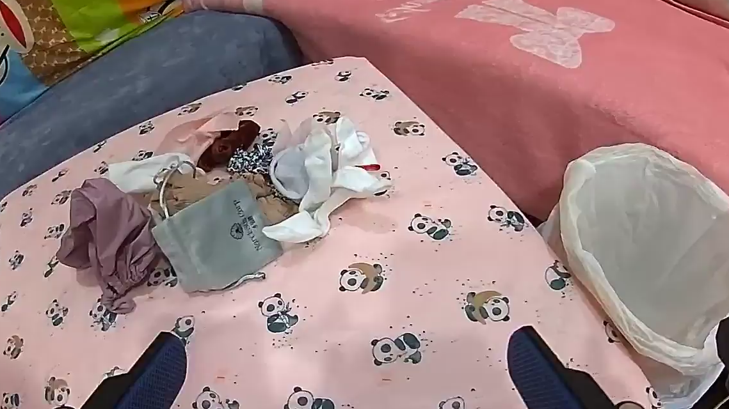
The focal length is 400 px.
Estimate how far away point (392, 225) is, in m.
0.335
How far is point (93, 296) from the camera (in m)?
0.318
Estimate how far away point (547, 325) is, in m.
0.255
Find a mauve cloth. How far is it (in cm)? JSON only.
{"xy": [109, 237], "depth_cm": 27.4}
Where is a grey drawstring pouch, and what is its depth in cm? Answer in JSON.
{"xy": [216, 246], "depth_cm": 30.3}
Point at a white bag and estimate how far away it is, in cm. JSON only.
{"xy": [664, 248], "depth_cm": 37.1}
